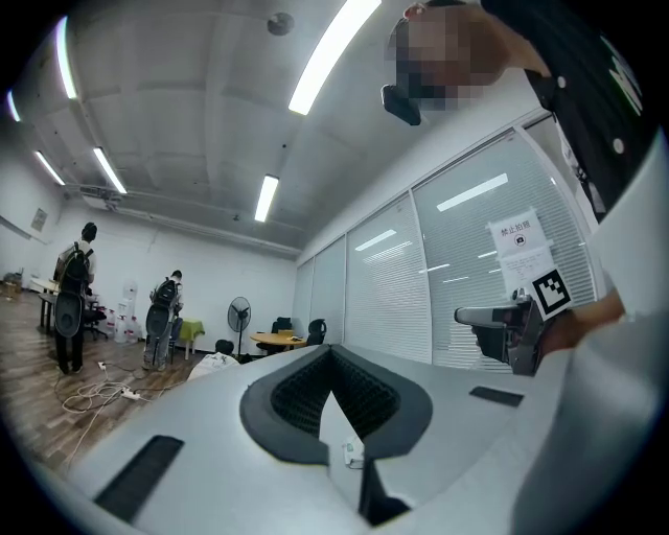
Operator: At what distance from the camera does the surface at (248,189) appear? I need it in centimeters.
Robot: 309.7cm
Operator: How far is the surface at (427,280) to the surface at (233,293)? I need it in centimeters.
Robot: 388.4cm
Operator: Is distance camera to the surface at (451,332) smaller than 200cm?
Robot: Yes
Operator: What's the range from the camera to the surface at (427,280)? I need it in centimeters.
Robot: 111.1cm
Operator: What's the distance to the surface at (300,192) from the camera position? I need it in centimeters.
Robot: 313.0cm
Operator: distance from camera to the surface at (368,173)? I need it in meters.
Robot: 2.066m
